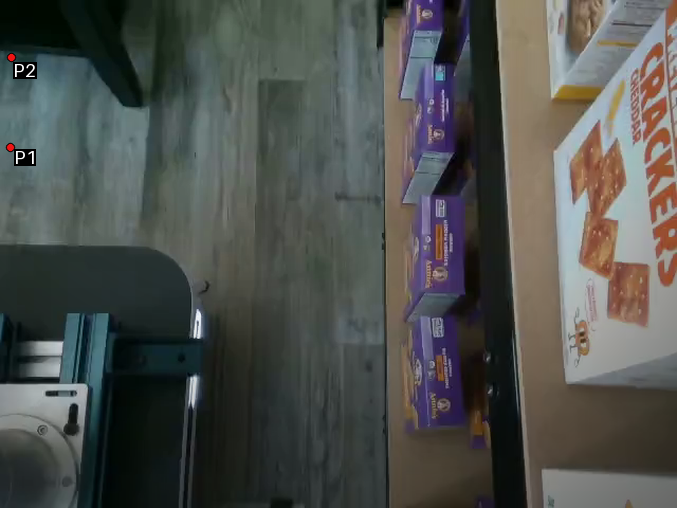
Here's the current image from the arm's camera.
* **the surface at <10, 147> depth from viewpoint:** 1.090 m
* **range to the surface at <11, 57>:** 1.132 m
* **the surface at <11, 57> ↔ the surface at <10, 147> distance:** 0.175 m
